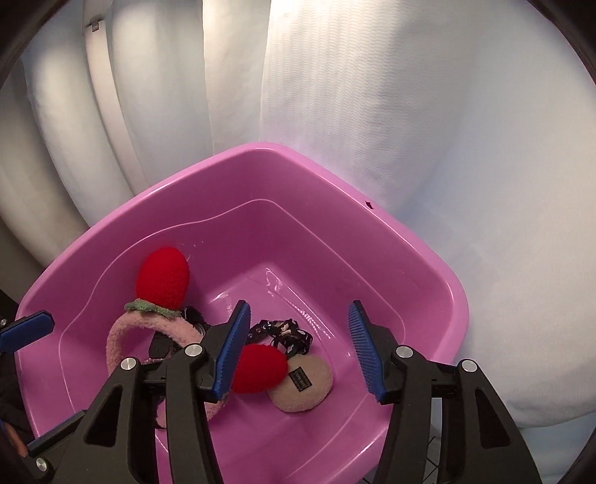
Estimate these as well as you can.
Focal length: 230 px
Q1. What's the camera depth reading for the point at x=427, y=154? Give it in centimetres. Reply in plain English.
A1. It's roughly 13.4 cm from the lens.

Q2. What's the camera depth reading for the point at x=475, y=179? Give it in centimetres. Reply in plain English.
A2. It's roughly 12.7 cm from the lens.

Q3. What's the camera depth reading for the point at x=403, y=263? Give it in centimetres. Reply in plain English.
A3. It's roughly 16.0 cm from the lens.

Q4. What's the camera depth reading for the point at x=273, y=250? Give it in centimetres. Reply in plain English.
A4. It's roughly 30.4 cm from the lens.

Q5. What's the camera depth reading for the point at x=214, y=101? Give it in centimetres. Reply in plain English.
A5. It's roughly 20.9 cm from the lens.

